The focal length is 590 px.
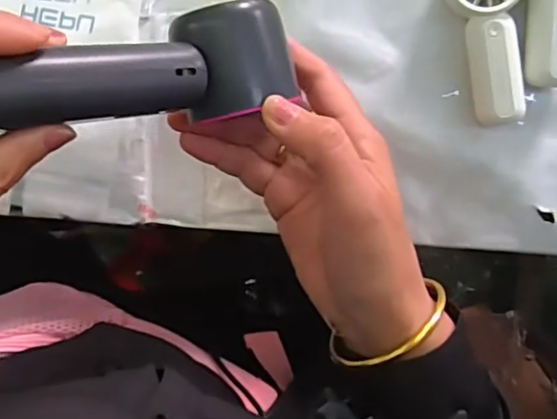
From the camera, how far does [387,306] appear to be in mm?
278

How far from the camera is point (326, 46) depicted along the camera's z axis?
0.352 m

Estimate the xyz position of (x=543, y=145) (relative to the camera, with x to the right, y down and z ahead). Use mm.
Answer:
(168, -41, 355)

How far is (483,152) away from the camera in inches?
14.05

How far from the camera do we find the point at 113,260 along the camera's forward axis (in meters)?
0.953

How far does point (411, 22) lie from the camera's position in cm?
35.1

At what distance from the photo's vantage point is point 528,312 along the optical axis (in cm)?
92.2

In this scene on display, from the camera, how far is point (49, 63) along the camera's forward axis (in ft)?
0.725

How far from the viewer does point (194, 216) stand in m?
0.384

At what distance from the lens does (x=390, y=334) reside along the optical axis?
0.285m
